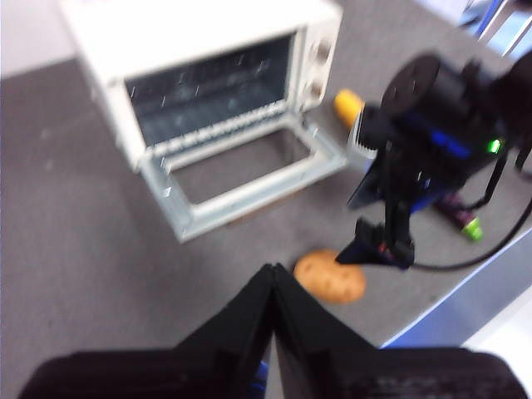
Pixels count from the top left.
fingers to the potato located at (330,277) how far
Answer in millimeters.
My estimate: 389 mm.
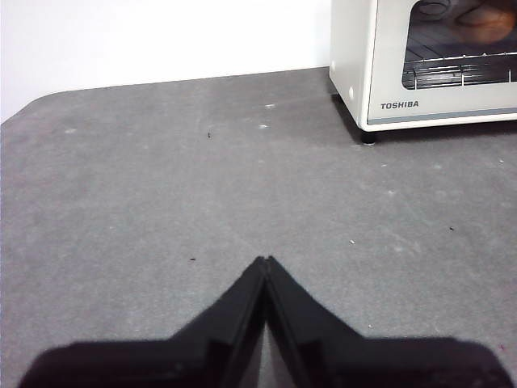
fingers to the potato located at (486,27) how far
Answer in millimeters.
My estimate: 375 mm.
